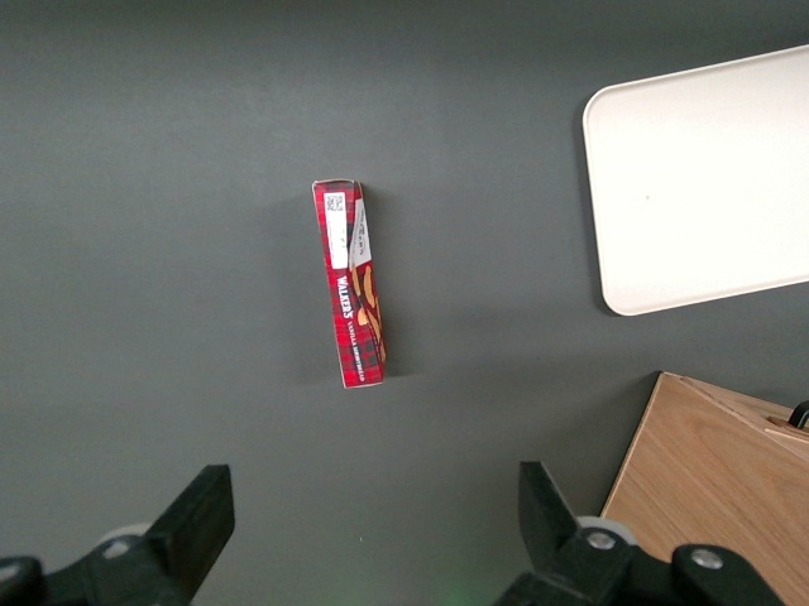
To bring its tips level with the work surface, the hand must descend 43.9 cm.
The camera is 58.9 cm above the work surface.
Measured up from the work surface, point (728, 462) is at 15.2 cm.
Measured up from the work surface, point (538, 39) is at 0.0 cm.
